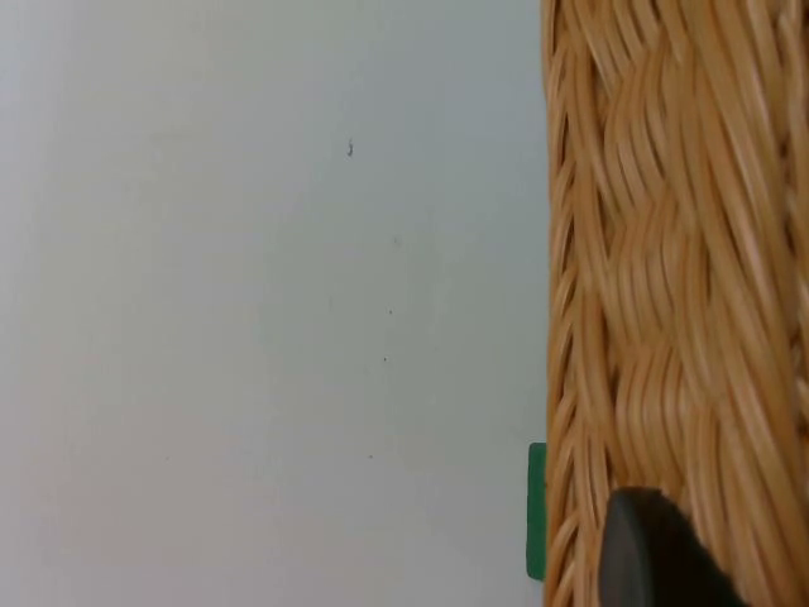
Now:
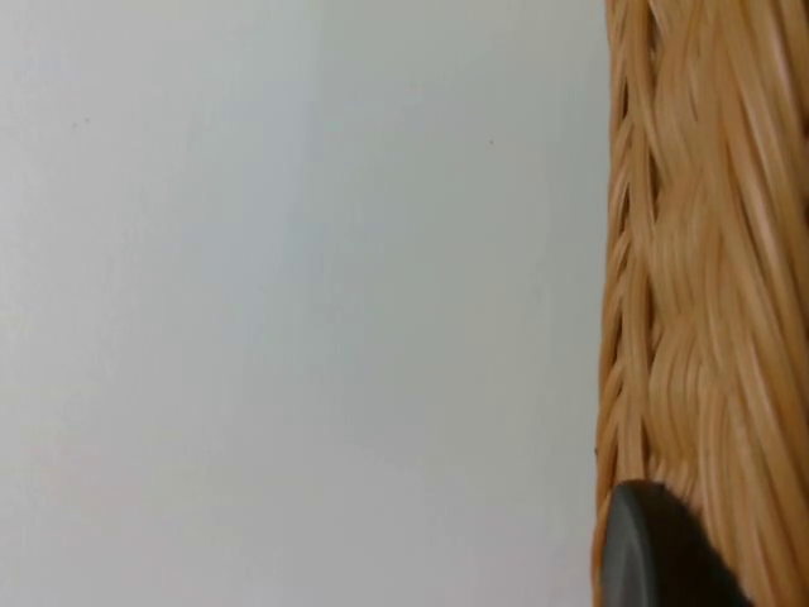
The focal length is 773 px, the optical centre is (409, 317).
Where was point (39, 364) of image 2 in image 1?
out of view
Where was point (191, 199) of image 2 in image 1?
out of view
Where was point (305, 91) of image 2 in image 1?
out of view
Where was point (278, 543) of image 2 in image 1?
out of view
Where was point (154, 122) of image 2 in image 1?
out of view
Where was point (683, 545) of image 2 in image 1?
on the gripper
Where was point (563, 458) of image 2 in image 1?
out of view
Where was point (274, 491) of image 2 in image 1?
out of view
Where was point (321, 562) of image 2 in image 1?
out of view
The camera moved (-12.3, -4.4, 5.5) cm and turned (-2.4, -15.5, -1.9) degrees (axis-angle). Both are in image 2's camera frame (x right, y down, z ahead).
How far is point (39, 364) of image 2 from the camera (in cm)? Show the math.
Same point in image 1: out of view, so can't triangulate
Depth by eye ≈ 17.1 cm
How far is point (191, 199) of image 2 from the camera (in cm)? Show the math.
Same point in image 1: out of view, so can't triangulate
Depth by eye ≈ 18.1 cm
